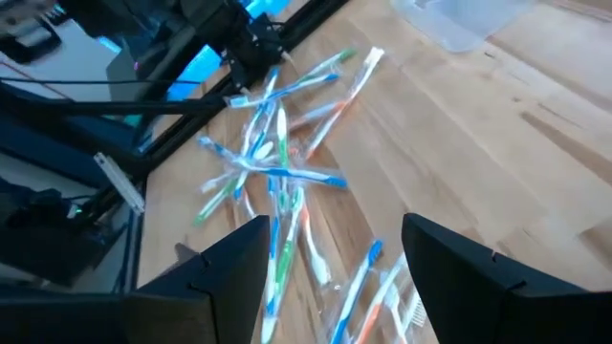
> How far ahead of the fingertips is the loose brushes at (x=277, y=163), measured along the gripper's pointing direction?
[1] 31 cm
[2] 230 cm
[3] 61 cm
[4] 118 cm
1
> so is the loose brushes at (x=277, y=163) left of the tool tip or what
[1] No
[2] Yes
2
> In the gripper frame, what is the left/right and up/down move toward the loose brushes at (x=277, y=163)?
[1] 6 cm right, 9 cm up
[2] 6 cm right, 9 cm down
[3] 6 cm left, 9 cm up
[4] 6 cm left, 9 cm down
4
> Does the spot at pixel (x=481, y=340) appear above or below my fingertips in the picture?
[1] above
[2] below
2
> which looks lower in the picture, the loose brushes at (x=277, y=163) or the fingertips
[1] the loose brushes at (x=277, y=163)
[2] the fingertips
2
